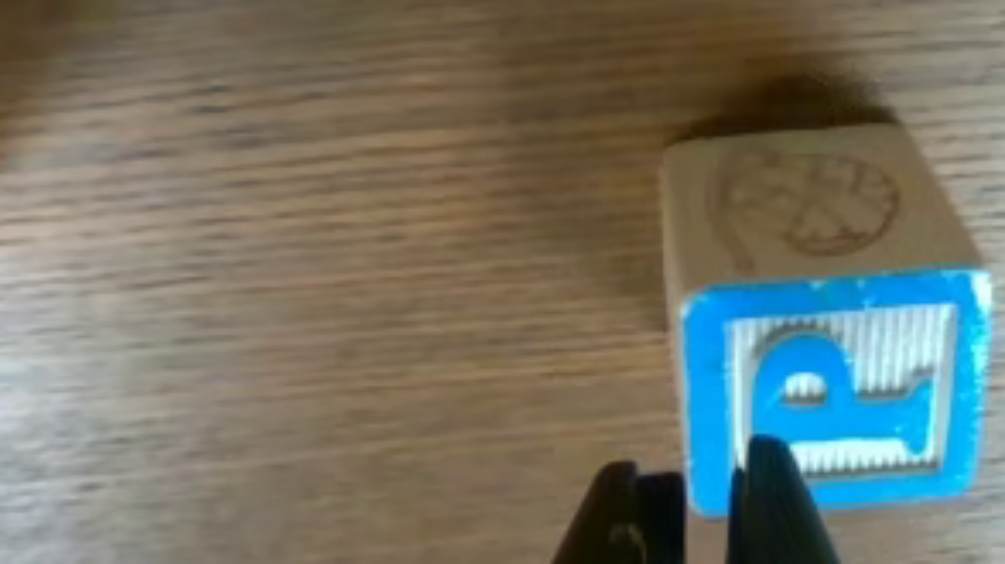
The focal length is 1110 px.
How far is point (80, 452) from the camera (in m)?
0.146
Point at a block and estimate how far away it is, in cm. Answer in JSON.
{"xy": [825, 278], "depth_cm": 10.5}
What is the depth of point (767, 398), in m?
0.110
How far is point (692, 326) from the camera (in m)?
0.106
